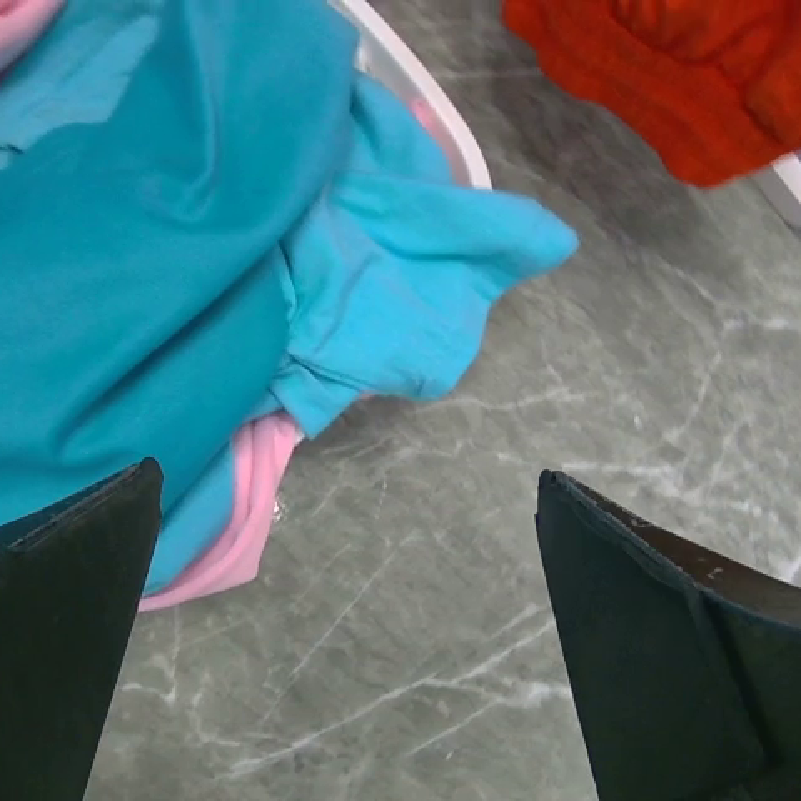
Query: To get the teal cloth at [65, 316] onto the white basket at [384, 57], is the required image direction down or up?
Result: up
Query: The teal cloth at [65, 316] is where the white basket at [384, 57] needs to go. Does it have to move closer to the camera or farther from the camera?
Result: closer
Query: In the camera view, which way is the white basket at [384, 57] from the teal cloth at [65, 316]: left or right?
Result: right
